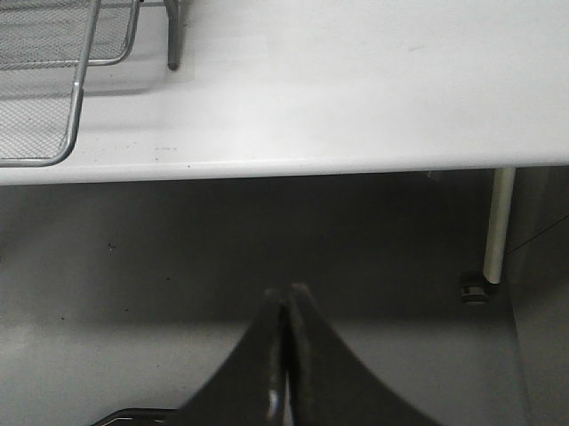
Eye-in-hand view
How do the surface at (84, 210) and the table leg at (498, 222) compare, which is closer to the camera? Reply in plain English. Of the table leg at (498, 222) and the surface at (84, 210), the one nearer the lens is the table leg at (498, 222).
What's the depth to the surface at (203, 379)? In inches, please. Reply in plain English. The camera sees the surface at (203, 379) at a depth of 41.6 inches.
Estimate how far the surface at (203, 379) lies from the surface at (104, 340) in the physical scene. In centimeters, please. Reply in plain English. The direct distance between the surface at (104, 340) and the surface at (203, 379) works out to 27.6 centimeters.
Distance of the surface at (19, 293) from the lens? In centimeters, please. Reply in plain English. From the lens, the surface at (19, 293) is about 118.1 centimeters away.
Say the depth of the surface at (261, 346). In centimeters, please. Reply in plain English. The surface at (261, 346) has a depth from the camera of 8.2 centimeters.
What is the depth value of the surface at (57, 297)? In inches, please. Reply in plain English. In camera coordinates, the surface at (57, 297) has a depth of 45.9 inches.
